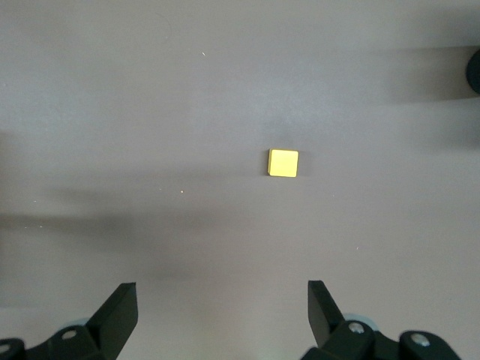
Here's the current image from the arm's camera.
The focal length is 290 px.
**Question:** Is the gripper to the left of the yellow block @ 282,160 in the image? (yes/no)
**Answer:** Yes.

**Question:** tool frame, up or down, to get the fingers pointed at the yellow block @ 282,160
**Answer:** up

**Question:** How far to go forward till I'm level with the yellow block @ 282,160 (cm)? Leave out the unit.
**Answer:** 38.6

